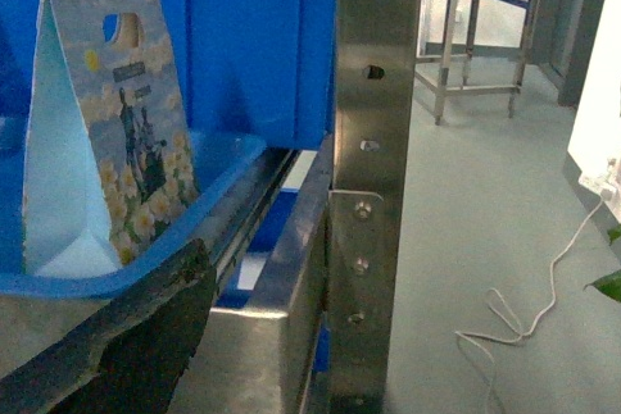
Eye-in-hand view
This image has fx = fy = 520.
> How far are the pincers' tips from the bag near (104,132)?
8.7 in.
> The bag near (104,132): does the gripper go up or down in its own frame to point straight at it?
Down.
